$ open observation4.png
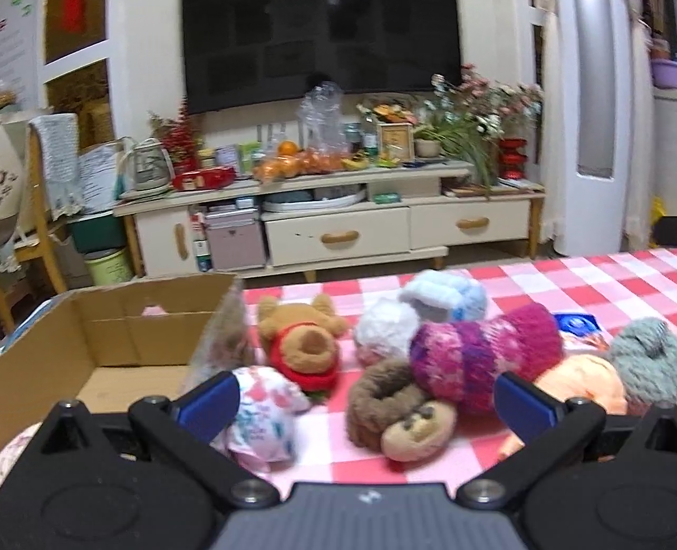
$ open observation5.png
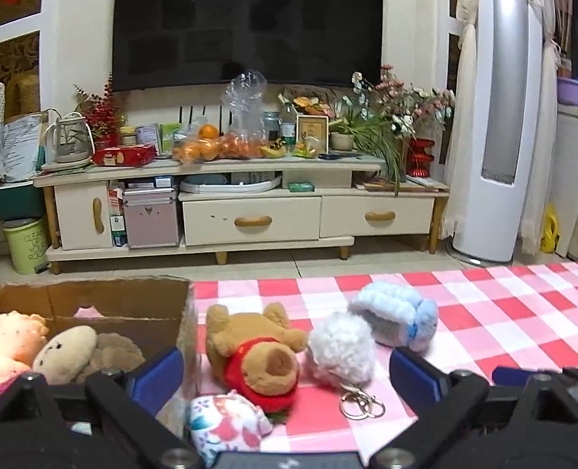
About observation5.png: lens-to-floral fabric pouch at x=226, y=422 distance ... 0.19 metres
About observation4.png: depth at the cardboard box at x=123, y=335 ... 0.37 metres
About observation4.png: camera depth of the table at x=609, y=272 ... 0.50 metres
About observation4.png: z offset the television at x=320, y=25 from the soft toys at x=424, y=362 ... 1.09 metres
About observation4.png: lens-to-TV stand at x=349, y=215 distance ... 1.39 metres
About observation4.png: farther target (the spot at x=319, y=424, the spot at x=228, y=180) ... the spot at x=228, y=180
